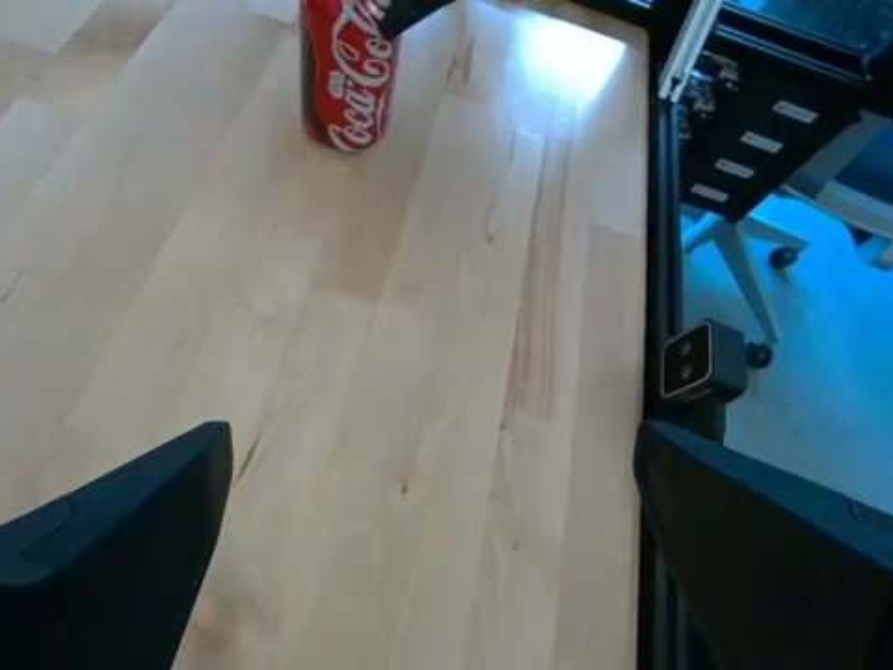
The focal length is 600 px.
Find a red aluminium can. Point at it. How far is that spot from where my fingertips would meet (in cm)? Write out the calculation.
Where the fingertips would meet: at (427, 446), depth ≈ 11.0 cm
Red aluminium can: at (348, 54), depth ≈ 39.3 cm
Forward = object depth - fingertip depth = 39.3 - 11.0 = 28.3 cm
Right of the fingertips ≈ -2.5 cm
Down from the fingertips ≈ -20.7 cm
Straight-line distance = sqrt(forward^2 + right^2 + down^2) = sqrt(28.3^2 + (-2.5)^2 + (-20.7)^2) = 35.2 cm
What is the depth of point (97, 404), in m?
0.326
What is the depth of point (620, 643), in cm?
32.4
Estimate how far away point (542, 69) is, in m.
0.554
